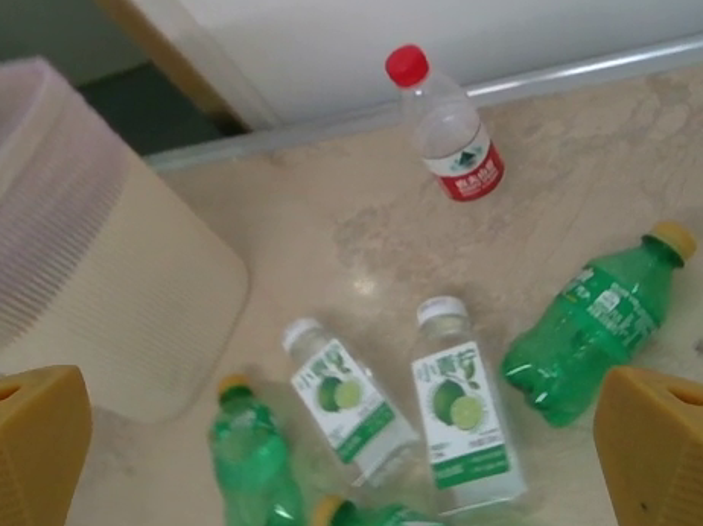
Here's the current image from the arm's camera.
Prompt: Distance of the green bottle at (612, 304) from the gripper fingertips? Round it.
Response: Roughly 34 centimeters

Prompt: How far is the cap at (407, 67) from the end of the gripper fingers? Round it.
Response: Roughly 39 centimeters

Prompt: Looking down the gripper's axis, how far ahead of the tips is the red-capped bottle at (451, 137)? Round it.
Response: Roughly 39 centimeters

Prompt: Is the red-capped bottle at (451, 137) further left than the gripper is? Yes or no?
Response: No

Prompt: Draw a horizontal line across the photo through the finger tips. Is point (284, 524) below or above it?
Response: Below

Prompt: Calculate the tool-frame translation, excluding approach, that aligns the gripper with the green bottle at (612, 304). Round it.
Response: 17 centimeters right, then 17 centimeters down

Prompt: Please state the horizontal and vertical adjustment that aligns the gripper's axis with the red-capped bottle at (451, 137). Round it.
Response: 9 centimeters right, then 12 centimeters down

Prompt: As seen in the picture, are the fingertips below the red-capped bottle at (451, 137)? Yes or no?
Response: Yes

